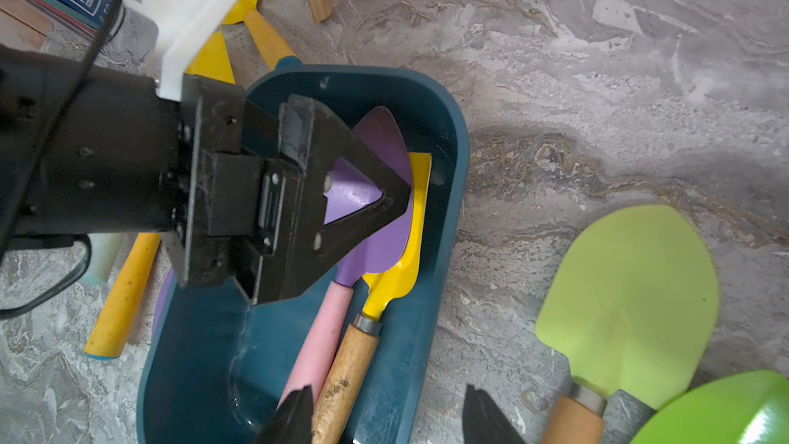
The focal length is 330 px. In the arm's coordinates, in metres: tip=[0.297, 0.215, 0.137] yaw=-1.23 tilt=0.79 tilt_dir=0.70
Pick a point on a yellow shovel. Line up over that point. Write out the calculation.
Yellow shovel: at (391, 284)
Spot straight below the gripper: (458, 357)
Offset right in the picture ≈ -0.038 m
Offset up in the picture ≈ 0.041 m
Picture right, in the arm's axes = (cos(yaw), sin(yaw)) = (cos(-1.23), sin(-1.23)) = (0.334, -0.942)
Picture up, in the arm's axes = (-sin(yaw), cos(yaw)) = (0.942, 0.334)
Move = offset right * picture right + offset up * picture up = -0.038 * (0.334, -0.942) + 0.041 * (0.942, 0.334) = (0.026, 0.049) m
Goal = tip + move = (0.297, 0.215) + (0.026, 0.049) = (0.323, 0.264) m
Length of the move = sqrt(0.026^2 + 0.049^2) = 0.055 m
Lined up to begin with (within 0.02 m)? 0.055 >= 0.02, so no
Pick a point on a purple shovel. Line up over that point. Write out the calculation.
Purple shovel: at (377, 253)
Spot straight below the gripper: (458, 357)
Offset right in the picture ≈ -0.049 m
Offset up in the picture ≈ 0.061 m
Picture right, in the arm's axes = (cos(yaw), sin(yaw)) = (cos(-1.23), sin(-1.23)) = (0.334, -0.942)
Picture up, in the arm's axes = (-sin(yaw), cos(yaw)) = (0.942, 0.334)
Move = offset right * picture right + offset up * picture up = -0.049 * (0.334, -0.942) + 0.061 * (0.942, 0.334) = (0.041, 0.067) m
Goal = tip + move = (0.297, 0.215) + (0.041, 0.067) = (0.338, 0.282) m
Length of the move = sqrt(0.041^2 + 0.067^2) = 0.079 m
Lined up to begin with (within 0.02 m)? 0.079 >= 0.02, so no
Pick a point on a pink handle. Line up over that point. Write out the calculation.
Pink handle: at (315, 359)
Spot straight below the gripper: (458, 357)
Offset right in the picture ≈ -0.087 m
Offset up in the picture ≈ -0.002 m
Picture right, in the arm's axes = (cos(yaw), sin(yaw)) = (cos(-1.23), sin(-1.23)) = (0.334, -0.942)
Picture up, in the arm's axes = (-sin(yaw), cos(yaw)) = (0.942, 0.334)
Move = offset right * picture right + offset up * picture up = -0.087 * (0.334, -0.942) + (-0.002) * (0.942, 0.334) = (-0.031, 0.081) m
Goal = tip + move = (0.297, 0.215) + (-0.031, 0.081) = (0.266, 0.296) m
Length of the move = sqrt((-0.031)^2 + 0.081^2) = 0.087 m
Lined up to begin with (within 0.02 m)? 0.087 >= 0.02, so no
